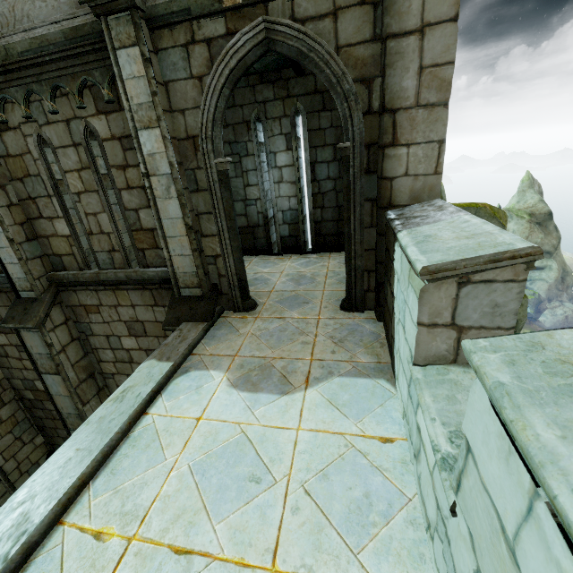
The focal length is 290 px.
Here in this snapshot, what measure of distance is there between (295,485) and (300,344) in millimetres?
1938

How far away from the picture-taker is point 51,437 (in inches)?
342

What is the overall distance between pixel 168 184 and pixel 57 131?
230 centimetres

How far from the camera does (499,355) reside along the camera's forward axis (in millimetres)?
1030

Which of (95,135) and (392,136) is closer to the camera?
(392,136)

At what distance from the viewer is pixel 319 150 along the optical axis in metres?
6.86

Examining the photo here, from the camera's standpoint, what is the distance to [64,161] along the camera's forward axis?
16.2 feet

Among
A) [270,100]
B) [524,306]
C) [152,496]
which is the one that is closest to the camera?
[152,496]

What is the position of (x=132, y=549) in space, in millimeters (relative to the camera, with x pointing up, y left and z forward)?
(-1867, 1091, 2035)

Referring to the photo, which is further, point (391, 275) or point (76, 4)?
point (76, 4)

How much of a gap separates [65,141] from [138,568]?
5842 mm

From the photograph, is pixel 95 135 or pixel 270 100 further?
pixel 270 100

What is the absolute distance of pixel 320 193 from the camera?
727 cm

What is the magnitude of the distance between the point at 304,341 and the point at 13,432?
9449mm

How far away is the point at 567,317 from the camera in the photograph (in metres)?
55.8

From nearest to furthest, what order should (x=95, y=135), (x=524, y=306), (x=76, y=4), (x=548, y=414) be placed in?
(x=548, y=414), (x=76, y=4), (x=95, y=135), (x=524, y=306)

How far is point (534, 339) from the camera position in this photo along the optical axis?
1.05m

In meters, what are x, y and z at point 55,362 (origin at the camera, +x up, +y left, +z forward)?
(-1.59, 4.86, 6.04)

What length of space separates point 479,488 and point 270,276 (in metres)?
5.78

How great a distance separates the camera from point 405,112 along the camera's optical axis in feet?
10.7

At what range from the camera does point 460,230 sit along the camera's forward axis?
2301 millimetres

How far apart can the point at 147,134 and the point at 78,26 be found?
152cm

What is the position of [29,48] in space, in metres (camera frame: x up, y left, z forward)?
(3.33, 3.60, 4.02)
